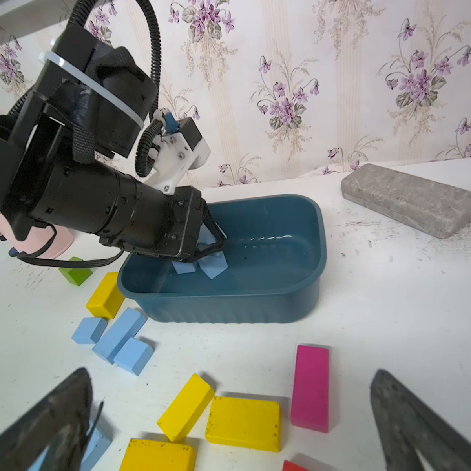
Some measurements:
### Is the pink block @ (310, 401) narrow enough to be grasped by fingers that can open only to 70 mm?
Yes.

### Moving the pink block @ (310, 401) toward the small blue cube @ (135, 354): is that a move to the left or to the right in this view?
Left.

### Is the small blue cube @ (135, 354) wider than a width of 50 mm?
No.

